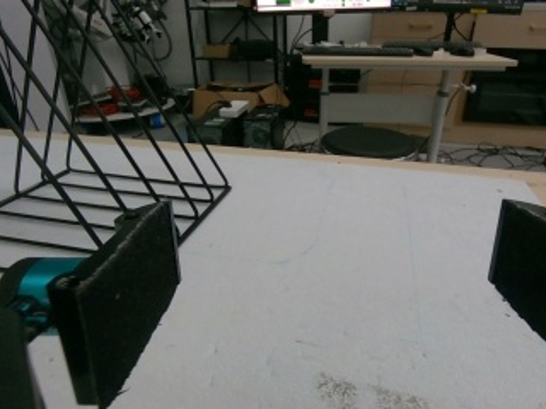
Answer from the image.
* **nearer to lens (the surface at (224, 224) / the surface at (470, 305)):** The surface at (470, 305).
* **range delta the surface at (362, 120) minus the surface at (393, 348):** 167.8 centimetres.
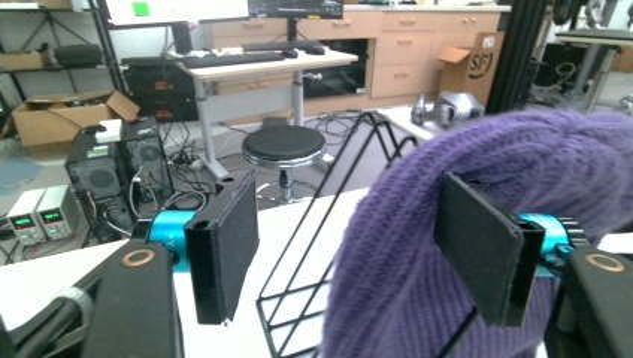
* **nearer to lens (the surface at (33, 94) / the hat at pixel (521, 172)):** The hat at pixel (521, 172).
* **range delta the surface at (99, 85) minus the surface at (233, 158):** 49.5 centimetres.
